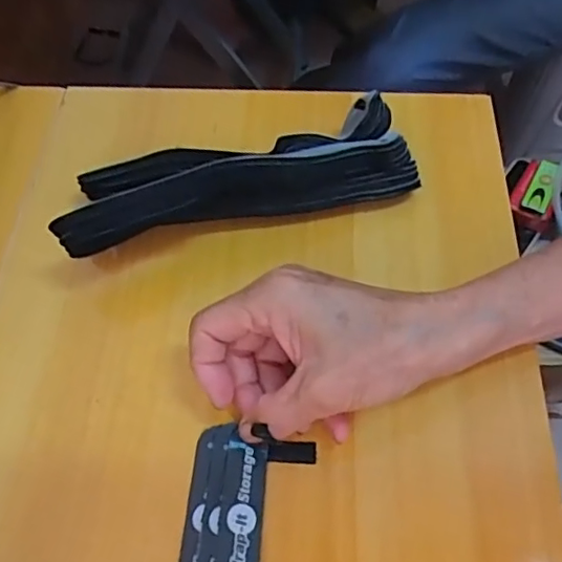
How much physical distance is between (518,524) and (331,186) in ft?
0.65

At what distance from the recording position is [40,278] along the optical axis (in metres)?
0.34

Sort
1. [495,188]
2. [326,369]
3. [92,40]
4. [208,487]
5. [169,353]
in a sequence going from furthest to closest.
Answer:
[92,40]
[495,188]
[169,353]
[208,487]
[326,369]

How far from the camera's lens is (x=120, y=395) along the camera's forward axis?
0.30 meters

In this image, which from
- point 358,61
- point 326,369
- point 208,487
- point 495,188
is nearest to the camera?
point 326,369

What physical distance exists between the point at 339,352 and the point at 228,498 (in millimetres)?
88

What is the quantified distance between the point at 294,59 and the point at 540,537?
1017 millimetres

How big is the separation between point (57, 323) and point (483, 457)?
0.23 m

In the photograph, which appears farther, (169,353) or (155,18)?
(155,18)

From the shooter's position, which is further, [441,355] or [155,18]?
[155,18]

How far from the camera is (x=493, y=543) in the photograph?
265 mm

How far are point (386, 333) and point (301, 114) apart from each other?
8.45 inches

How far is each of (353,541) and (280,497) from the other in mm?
38

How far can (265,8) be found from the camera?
105.5cm

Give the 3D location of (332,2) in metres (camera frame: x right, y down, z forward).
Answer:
(0.095, -0.510, 1.090)

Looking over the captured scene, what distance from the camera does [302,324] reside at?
0.25 metres

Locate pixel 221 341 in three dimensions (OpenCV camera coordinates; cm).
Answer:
(-2.7, 2.8, 27.2)

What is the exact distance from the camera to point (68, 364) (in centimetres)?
31.2

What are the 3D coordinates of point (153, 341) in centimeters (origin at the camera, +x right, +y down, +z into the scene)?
(-6.8, 3.2, 31.8)

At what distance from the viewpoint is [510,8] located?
66.0 cm

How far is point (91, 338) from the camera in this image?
32.0cm

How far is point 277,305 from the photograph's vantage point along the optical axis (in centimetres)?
25.5
